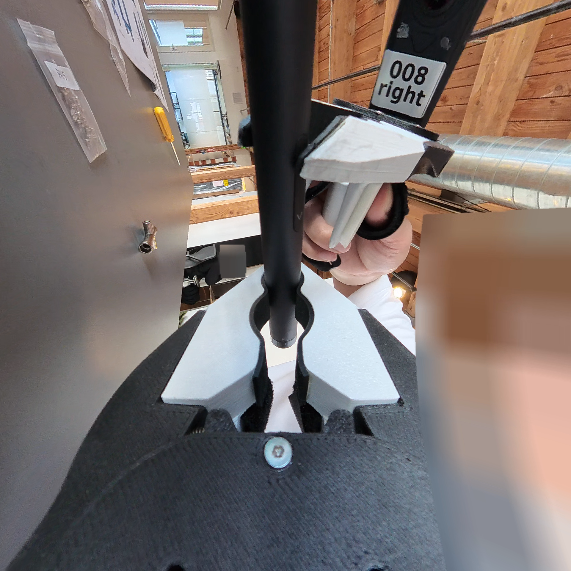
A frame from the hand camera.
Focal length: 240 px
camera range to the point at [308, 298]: 0.10 metres
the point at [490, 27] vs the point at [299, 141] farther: the point at [490, 27]
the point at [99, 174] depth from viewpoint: 0.16 metres
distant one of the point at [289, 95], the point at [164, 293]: the point at [164, 293]
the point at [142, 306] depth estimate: 0.18 metres
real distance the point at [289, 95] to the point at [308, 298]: 0.07 metres
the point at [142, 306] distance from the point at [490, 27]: 2.26 metres
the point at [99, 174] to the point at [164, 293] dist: 0.12 metres
